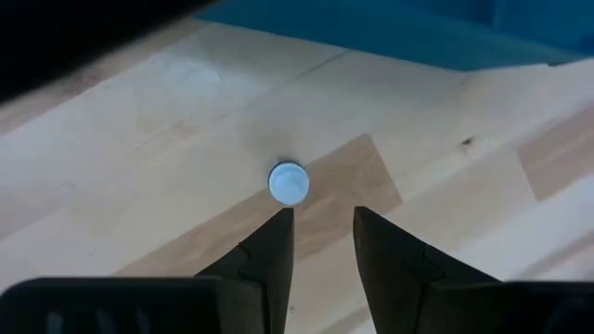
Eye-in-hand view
**What distance is the surface at (294,309) from the camera at (m)? A rough figure will do. Format: JSON**
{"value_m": 0.18}

**How far away does the surface at (69,66) sit from the point where this was shot (m)? A rough figure will do. Format: JSON**
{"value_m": 0.15}

**distance from the surface at (506,247) to the surface at (470,55) (m)? A rough figure will do. Format: JSON**
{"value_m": 0.13}

**In terms of distance from the camera, does the surface at (470,55) exceed the surface at (506,247)? Format: JSON**
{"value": false}

**distance from camera to the surface at (461,80) (m)? A rough figure will do. Format: JSON**
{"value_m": 0.17}

**So how far away from us is the surface at (341,142) in this picture (m)? A rough figure will do. Format: JSON**
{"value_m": 0.17}

